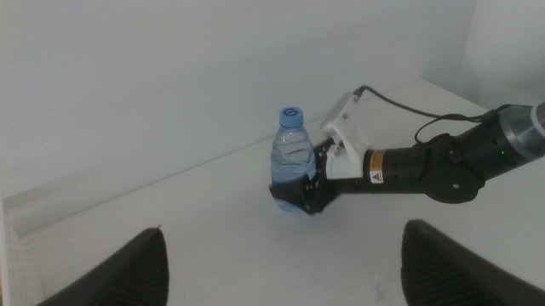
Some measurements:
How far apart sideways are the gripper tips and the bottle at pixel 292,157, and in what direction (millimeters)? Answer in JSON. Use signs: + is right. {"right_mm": 24}
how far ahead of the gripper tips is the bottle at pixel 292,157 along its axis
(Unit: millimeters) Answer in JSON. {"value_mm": 381}
